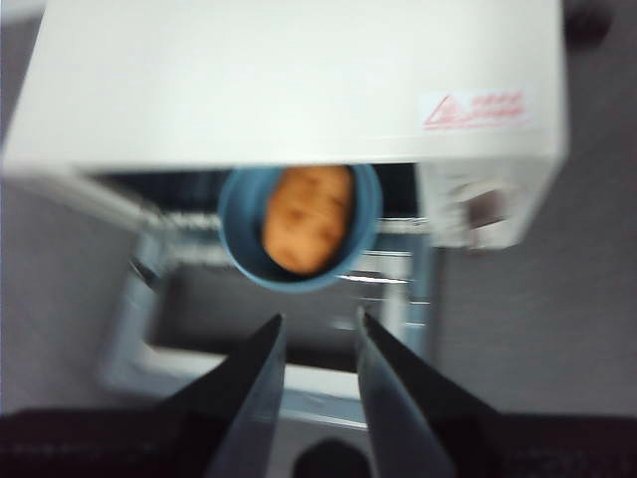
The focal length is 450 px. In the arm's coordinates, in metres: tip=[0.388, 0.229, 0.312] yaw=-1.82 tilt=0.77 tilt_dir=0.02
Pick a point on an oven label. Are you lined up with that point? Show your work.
Oven label: pixel (474, 112)
Spot straight below the gripper: (405, 382)
Gap right in the picture ≈ 0.058 m
Gap up in the picture ≈ 0.123 m
Picture right, in the arm's axes = (cos(yaw), sin(yaw)) = (cos(-1.82), sin(-1.82)) = (-0.247, -0.969)
Picture up, in the arm's axes = (-sin(yaw), cos(yaw)) = (0.969, -0.247)
Move = gap right × picture right + gap up × picture up = 0.058 × (-0.247, -0.969) + 0.123 × (0.969, -0.247) = (0.105, -0.087) m
New position = tip + move = (0.388, 0.229) + (0.105, -0.087) = (0.493, 0.142) m
Length of the move = √(0.105² + (-0.087)²) = 0.136 m
Lined up (within 0.02 m)? 0.136 ≥ 0.02, so no
